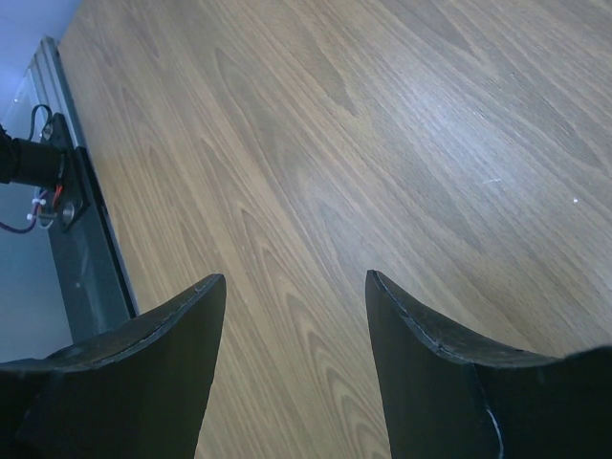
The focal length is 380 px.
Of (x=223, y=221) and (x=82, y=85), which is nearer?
(x=223, y=221)

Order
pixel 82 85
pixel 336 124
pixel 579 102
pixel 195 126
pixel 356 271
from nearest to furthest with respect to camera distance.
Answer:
1. pixel 579 102
2. pixel 356 271
3. pixel 336 124
4. pixel 195 126
5. pixel 82 85

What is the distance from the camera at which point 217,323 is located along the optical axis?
0.14 meters

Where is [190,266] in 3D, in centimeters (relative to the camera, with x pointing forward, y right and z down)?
(37.4, -11.6, 3.4)

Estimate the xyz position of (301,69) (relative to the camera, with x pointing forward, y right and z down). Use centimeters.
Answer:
(31.7, -0.5, -13.7)

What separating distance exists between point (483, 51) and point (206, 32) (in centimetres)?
29.0

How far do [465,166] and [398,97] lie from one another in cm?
7.1

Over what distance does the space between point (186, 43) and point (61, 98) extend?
30.5cm

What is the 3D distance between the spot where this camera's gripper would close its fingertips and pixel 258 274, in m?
0.18

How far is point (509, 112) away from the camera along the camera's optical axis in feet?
0.73

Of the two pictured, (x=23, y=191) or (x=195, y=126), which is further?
(x=23, y=191)

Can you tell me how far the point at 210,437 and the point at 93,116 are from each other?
1.489 ft

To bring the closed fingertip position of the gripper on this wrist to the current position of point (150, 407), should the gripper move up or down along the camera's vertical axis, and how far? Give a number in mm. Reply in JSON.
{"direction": "down", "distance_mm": 18}

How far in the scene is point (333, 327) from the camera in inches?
10.83

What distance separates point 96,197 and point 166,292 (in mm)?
203

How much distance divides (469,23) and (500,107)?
63 millimetres

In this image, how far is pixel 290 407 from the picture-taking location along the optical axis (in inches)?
11.40

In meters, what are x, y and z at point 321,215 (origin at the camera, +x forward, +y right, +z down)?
(0.290, 0.011, -0.013)

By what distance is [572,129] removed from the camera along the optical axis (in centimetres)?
20.3

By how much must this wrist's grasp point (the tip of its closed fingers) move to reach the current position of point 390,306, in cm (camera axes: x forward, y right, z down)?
(-4.3, 2.8, 0.2)

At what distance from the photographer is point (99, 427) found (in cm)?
6.2

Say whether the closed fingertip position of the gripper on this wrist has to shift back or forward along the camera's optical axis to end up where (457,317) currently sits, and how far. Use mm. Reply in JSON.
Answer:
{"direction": "forward", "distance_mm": 77}

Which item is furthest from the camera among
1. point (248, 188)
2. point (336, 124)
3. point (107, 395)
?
point (248, 188)

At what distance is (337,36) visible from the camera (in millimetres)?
299

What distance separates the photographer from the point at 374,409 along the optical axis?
0.821ft

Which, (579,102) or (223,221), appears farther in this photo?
(223,221)

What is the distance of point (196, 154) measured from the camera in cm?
38.6
